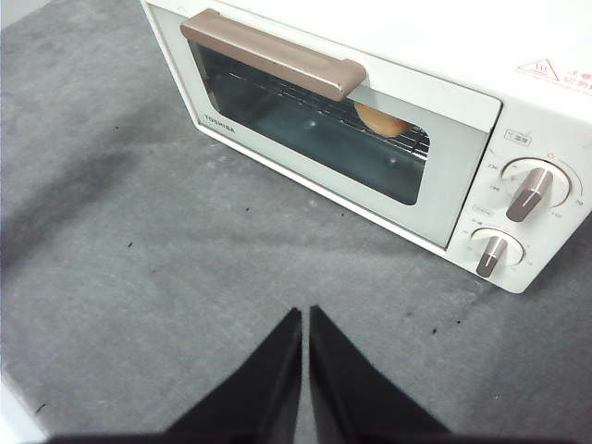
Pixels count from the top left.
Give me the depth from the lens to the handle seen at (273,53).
10.6 inches
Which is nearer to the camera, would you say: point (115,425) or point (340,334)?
Point (340,334)
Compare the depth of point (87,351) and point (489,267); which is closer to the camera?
Point (489,267)
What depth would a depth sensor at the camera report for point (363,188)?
14.4 inches
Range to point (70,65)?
23.9 inches
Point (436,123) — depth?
10.0 inches
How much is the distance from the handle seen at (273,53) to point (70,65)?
18.8 inches
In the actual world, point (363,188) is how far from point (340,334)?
10.7 inches
